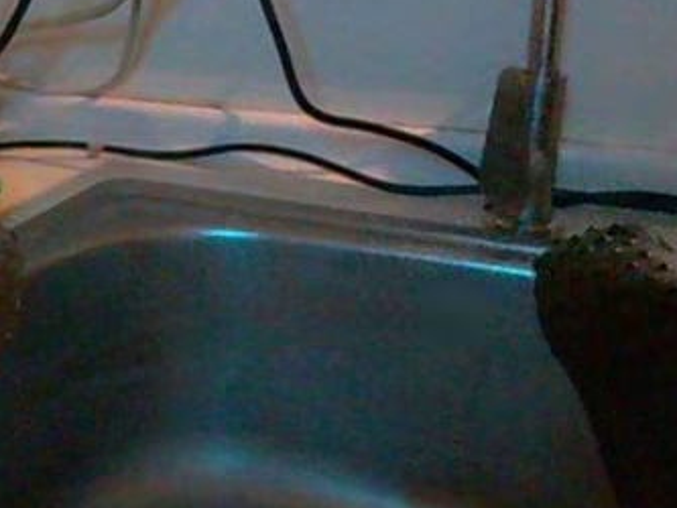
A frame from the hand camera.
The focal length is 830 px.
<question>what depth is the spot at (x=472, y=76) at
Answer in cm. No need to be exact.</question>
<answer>Approximately 49 centimeters</answer>
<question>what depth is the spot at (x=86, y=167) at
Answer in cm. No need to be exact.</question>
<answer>Approximately 54 centimeters</answer>
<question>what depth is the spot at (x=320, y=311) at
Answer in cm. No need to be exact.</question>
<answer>Approximately 47 centimeters</answer>
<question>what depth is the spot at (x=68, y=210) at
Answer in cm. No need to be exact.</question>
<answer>Approximately 48 centimeters</answer>
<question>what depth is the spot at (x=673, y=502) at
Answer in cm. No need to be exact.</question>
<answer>Approximately 9 centimeters</answer>
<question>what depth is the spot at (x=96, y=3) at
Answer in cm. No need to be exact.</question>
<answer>Approximately 54 centimeters</answer>
